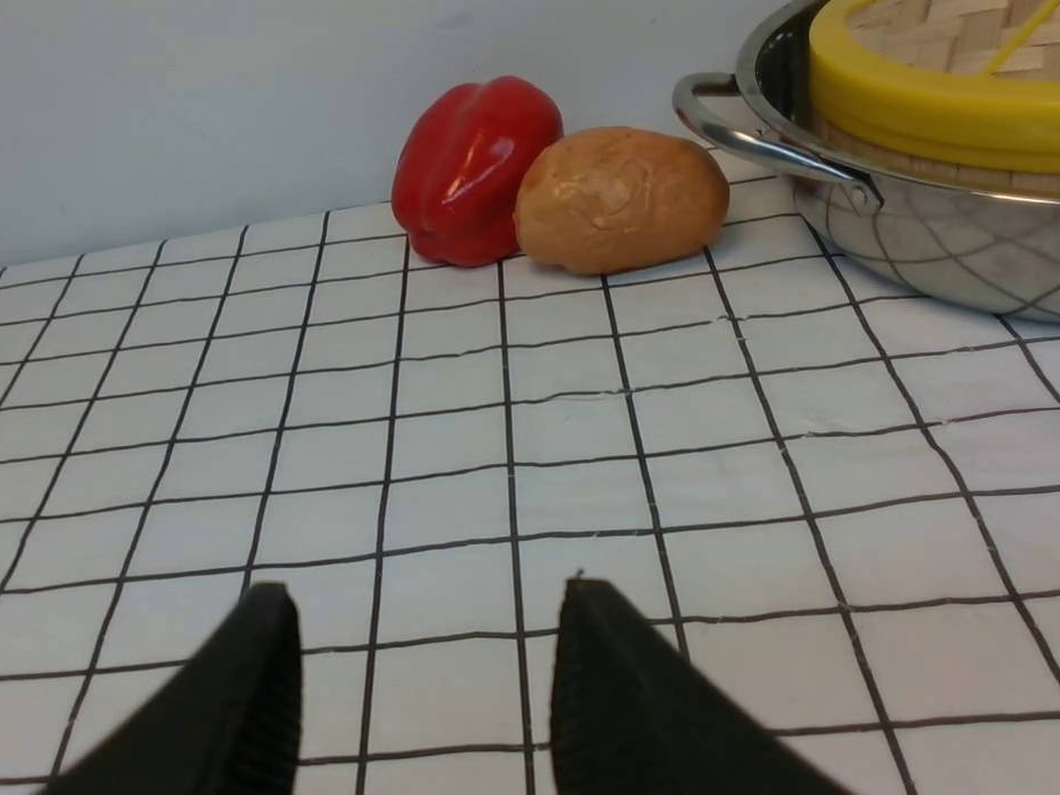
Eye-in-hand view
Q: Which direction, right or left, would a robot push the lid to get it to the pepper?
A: Left
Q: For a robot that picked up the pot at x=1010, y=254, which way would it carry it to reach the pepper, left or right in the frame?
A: Left
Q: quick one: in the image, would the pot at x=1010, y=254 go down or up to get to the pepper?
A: Up
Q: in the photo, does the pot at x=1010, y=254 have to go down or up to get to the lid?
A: Up
